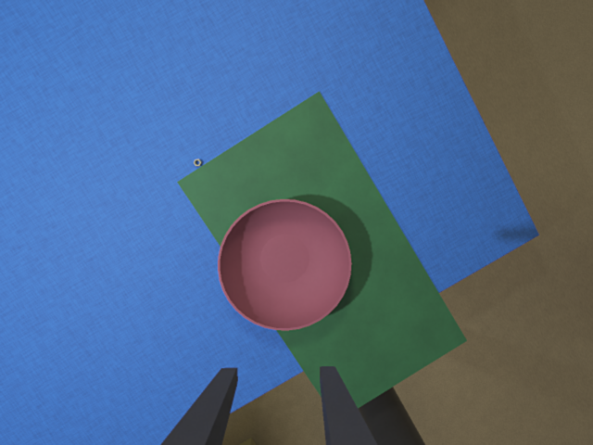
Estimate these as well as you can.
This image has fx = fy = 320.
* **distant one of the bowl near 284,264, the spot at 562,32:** The spot at 562,32
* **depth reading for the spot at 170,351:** 49.4 centimeters
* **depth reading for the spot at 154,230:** 47.4 centimeters
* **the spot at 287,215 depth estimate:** 46.2 centimeters
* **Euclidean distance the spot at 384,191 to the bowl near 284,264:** 18.5 centimeters
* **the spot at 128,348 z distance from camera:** 49.0 centimeters
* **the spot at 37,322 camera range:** 48.0 centimeters
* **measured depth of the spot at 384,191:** 48.3 centimeters
